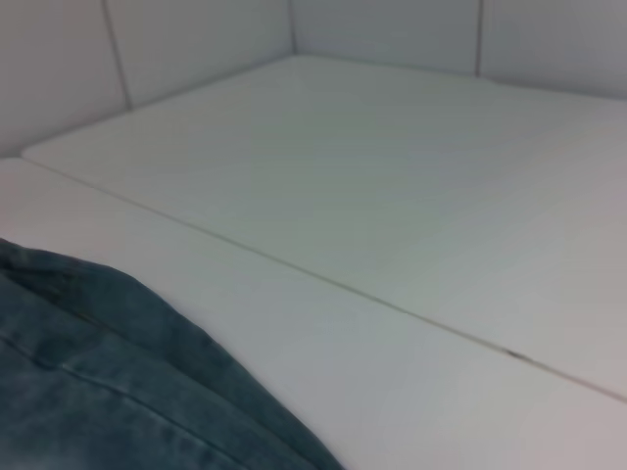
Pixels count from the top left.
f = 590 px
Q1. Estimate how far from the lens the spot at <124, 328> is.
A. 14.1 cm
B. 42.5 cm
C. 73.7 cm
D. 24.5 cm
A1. B.

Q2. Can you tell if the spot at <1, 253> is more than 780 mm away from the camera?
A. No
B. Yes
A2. A.

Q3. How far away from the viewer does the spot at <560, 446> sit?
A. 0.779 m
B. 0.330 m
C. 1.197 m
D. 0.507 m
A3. B.

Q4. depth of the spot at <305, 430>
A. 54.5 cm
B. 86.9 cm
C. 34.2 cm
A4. C.

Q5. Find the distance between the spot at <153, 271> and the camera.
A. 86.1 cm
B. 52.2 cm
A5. B.

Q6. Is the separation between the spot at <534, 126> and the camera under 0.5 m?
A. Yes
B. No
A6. B.

